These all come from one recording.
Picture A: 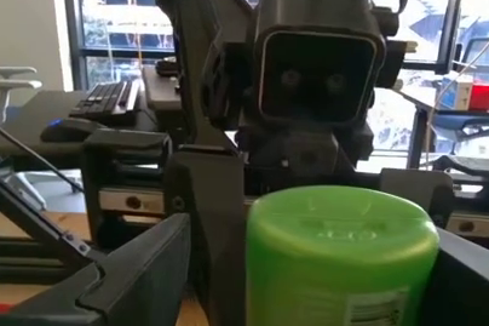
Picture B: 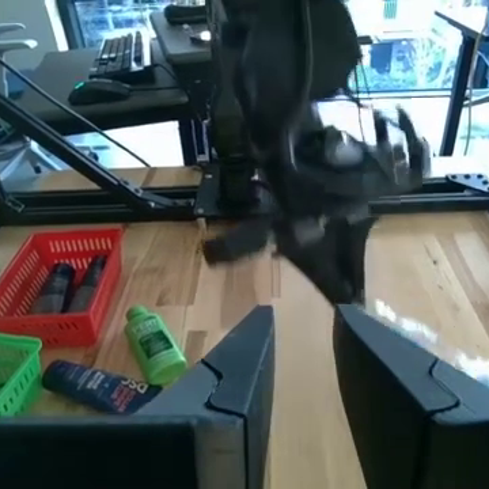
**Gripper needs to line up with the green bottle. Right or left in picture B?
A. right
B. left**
B

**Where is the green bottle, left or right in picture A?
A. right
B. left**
A

